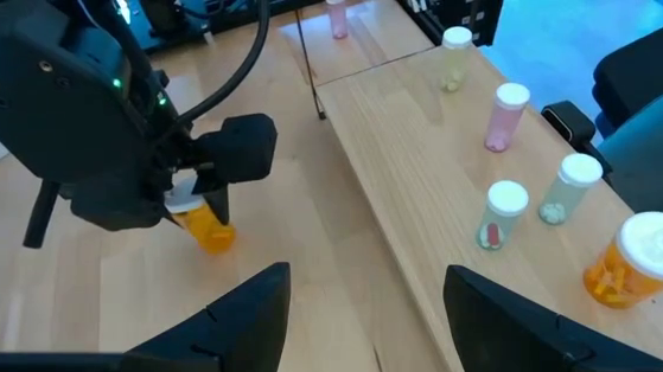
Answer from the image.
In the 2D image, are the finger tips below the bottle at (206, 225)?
yes
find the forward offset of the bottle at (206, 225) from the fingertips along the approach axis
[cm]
23.4
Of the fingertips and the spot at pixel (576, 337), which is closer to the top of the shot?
the fingertips
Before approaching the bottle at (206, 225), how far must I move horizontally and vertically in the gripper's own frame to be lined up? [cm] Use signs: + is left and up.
[12.9, -7.3]
